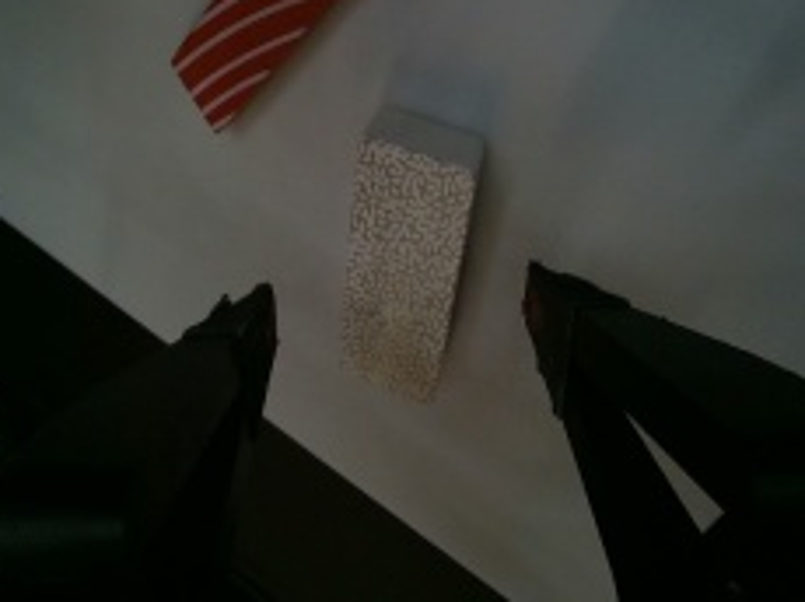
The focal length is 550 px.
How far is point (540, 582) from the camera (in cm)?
23.7
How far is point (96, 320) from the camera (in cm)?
28.2
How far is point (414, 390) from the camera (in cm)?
19.5
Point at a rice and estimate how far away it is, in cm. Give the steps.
Position in the image: (411, 250)
Endpoints: (353, 243), (459, 264)
Apparent span = √((459 − 353)² + (264 − 243)²) = 108 px
Real span ≈ 3.6 cm
Depth = focal length × real span / apparent span = 550 × 3.6 / 108 = 18.3 cm
